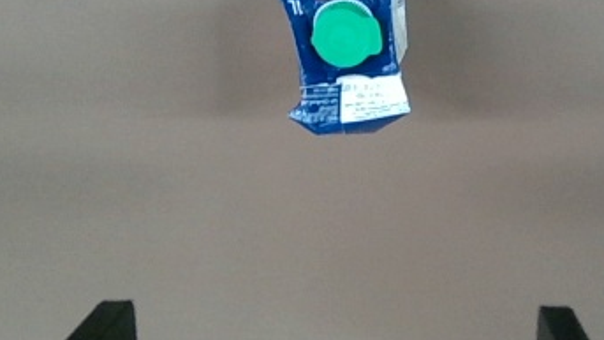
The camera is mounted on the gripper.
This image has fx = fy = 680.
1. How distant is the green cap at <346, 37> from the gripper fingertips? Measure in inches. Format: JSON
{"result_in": 7.3}
